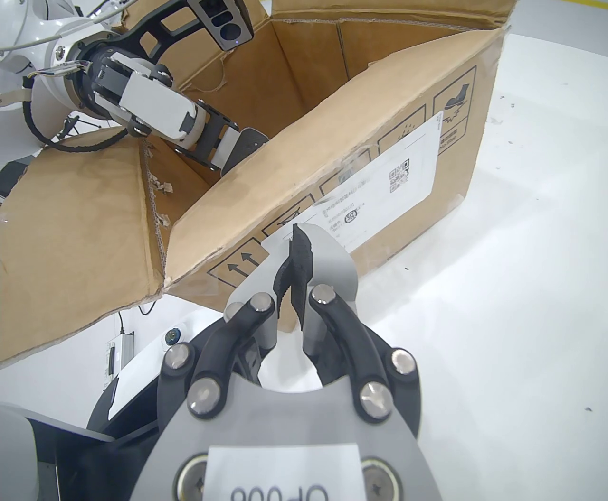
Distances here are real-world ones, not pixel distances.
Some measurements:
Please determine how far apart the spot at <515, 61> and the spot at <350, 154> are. Close to 0.389 m.
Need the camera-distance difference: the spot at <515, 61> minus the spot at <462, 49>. 0.165 m farther.
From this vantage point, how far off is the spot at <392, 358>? The depth is 0.070 m.
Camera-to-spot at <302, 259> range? Maybe 0.108 m.
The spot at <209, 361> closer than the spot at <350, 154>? Yes
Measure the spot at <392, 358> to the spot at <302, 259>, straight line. Around 0.055 m, point to point.
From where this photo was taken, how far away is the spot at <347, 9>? I'd say 0.186 m.
